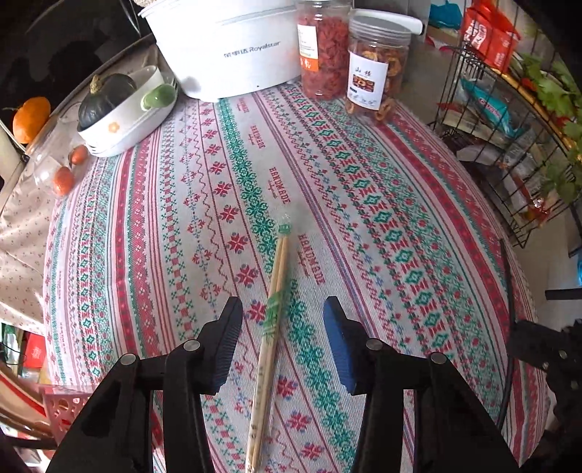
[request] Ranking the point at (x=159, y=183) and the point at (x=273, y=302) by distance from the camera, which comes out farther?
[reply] the point at (x=159, y=183)
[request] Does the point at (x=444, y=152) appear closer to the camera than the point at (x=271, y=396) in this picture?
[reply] no
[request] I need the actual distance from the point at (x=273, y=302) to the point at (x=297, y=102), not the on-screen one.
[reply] about 24 centimetres
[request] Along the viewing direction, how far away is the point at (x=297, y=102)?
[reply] about 24 centimetres
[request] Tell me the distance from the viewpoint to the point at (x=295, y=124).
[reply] about 22 centimetres
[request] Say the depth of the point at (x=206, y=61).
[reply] about 19 centimetres
